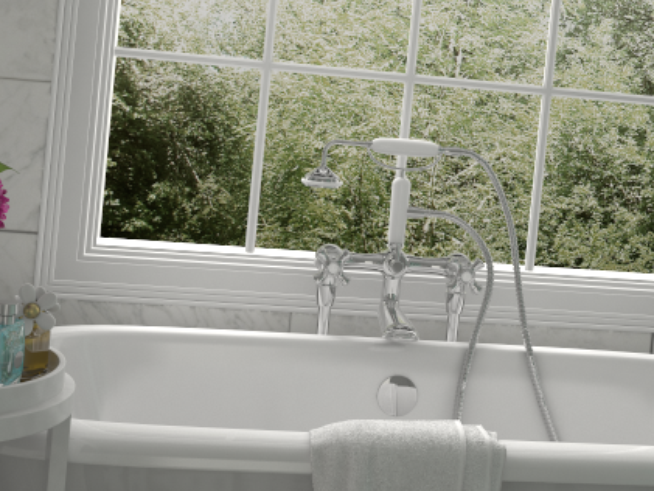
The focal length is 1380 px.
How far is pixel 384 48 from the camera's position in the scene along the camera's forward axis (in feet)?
28.5

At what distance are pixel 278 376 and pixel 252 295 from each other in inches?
12.8

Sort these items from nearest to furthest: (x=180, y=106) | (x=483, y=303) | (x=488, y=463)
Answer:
(x=488, y=463), (x=483, y=303), (x=180, y=106)

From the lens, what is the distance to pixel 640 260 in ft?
29.8

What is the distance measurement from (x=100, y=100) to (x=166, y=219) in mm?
5224

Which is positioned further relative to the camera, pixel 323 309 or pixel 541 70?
pixel 541 70

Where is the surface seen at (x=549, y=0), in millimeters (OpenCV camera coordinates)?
(1429, -1574, 8722)

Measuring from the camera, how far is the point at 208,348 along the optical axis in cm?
342

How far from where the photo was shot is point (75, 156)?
142 inches

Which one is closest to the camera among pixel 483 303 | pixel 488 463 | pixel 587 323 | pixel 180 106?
pixel 488 463

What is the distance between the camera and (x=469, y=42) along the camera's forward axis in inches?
344

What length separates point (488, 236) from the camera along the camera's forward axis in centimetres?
896

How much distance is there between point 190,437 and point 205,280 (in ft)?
3.53

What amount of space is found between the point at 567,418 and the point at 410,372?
16.5 inches

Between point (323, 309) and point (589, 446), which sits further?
point (323, 309)

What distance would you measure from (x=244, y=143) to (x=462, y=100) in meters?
1.41

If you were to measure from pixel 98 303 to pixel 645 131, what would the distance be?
19.5ft

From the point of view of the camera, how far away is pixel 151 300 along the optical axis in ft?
12.1

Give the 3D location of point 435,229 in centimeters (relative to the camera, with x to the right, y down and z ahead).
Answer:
(70, -10, 892)

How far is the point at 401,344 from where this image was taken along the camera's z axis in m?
3.48

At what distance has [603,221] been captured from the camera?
9005mm

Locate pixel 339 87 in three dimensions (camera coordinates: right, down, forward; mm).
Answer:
(76, -996, 8716)

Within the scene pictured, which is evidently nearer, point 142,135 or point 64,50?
point 64,50
